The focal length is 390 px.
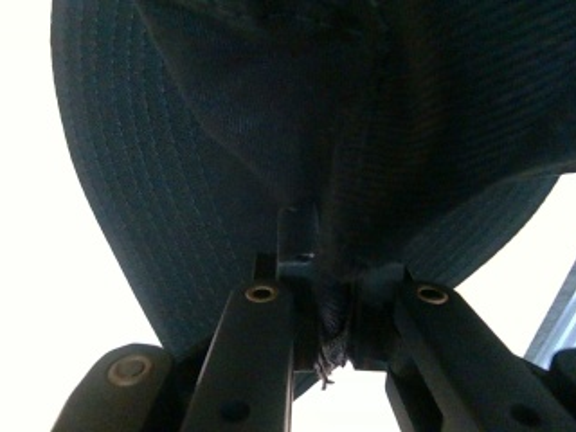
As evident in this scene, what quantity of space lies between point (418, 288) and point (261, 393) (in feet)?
0.129

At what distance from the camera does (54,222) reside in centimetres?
16.5

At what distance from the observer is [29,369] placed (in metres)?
0.170

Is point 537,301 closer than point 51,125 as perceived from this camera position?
No

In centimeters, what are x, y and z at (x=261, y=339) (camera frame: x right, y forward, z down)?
(-0.4, 6.2, 2.0)

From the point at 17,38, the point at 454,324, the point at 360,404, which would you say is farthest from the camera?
the point at 360,404

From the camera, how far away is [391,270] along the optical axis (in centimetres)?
8.1

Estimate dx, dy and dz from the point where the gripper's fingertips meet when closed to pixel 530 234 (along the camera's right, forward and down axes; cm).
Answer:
(11.7, 8.9, 0.3)

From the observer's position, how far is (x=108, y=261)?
17.0 cm

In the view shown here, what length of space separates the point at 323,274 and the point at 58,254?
0.136 metres

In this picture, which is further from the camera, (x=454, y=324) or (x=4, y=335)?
(x=4, y=335)

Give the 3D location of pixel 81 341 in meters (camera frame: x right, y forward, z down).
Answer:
(-0.092, 0.172, 0.056)

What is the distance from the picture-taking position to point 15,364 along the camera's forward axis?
0.553 ft

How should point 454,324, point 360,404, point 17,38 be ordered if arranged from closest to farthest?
point 454,324 → point 17,38 → point 360,404

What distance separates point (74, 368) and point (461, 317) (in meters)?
0.171

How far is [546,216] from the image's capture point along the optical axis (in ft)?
0.663

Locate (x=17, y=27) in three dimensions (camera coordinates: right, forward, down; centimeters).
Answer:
(-11.0, 15.6, -7.6)

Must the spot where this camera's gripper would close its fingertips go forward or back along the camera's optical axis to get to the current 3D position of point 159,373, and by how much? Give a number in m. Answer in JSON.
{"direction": "back", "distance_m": 0.056}

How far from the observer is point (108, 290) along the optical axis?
0.562 feet

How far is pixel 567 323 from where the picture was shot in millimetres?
210

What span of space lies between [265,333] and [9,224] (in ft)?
0.499

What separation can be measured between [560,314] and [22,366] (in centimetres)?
26.5

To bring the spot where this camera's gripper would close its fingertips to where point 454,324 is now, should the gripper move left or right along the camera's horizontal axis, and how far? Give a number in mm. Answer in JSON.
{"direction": "right", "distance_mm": 20}

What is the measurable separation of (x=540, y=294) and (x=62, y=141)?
0.798 ft

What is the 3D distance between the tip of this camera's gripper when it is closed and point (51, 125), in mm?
126

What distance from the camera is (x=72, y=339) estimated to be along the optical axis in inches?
6.74
